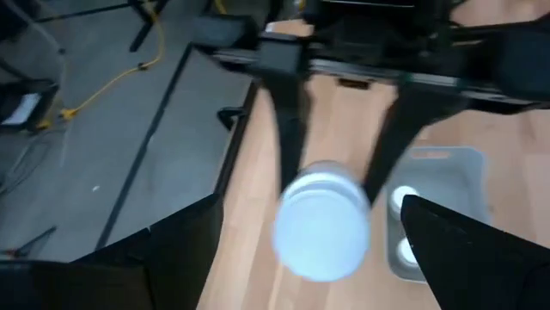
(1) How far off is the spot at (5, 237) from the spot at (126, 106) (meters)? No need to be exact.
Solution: approx. 1.3 m
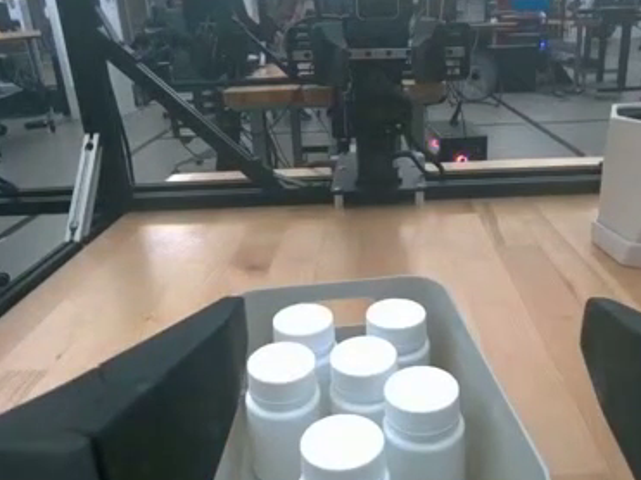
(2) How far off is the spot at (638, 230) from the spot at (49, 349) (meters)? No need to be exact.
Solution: approx. 0.5 m
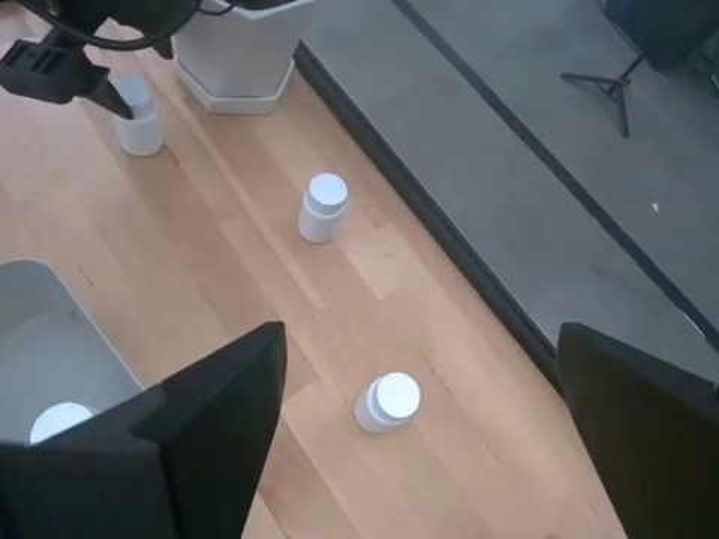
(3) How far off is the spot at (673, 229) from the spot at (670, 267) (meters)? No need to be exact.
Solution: approx. 0.2 m
